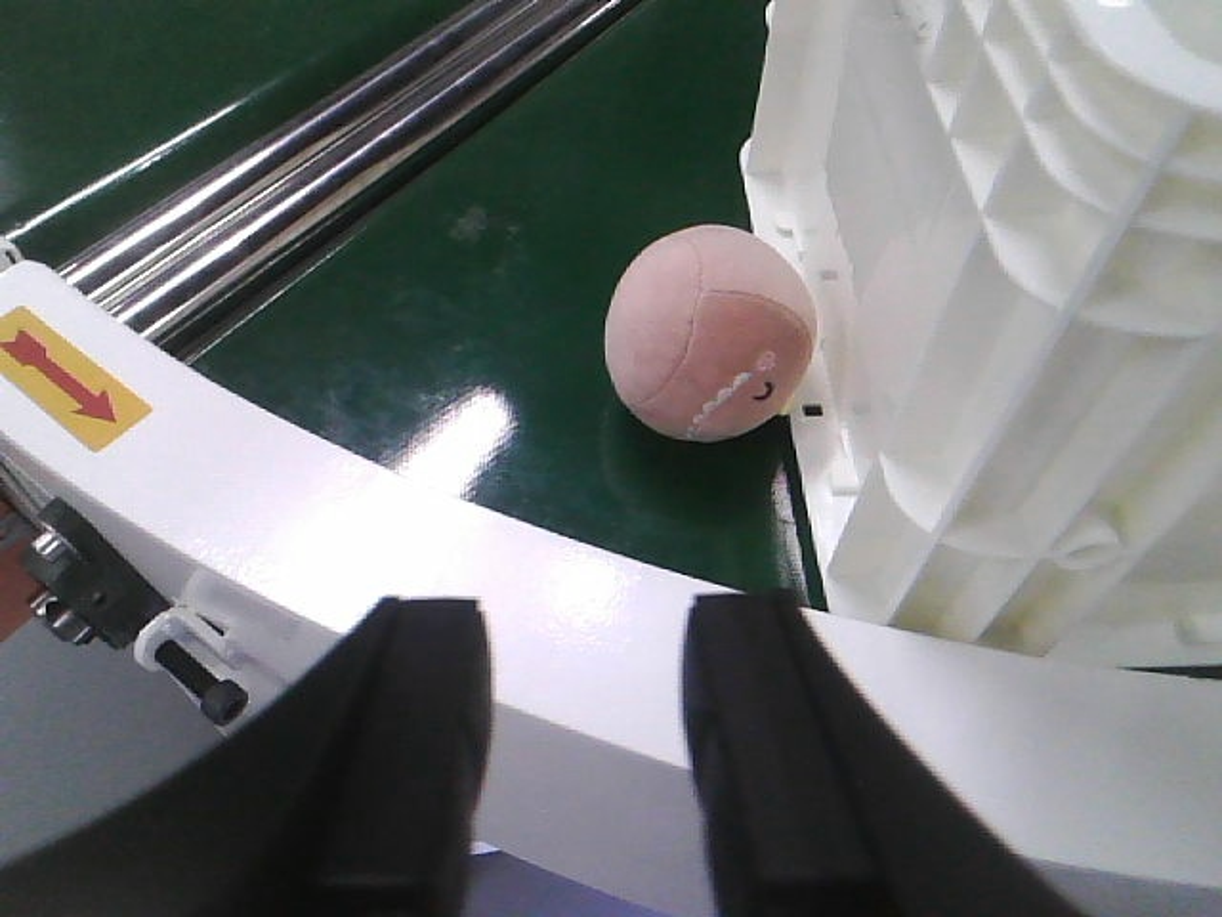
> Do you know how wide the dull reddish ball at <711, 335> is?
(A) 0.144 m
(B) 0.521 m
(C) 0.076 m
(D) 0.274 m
C
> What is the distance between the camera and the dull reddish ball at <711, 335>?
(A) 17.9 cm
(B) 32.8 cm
B
